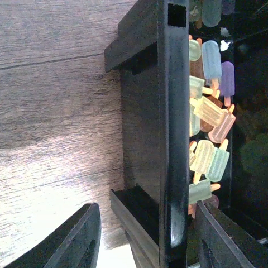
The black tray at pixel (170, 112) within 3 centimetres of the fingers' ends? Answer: no
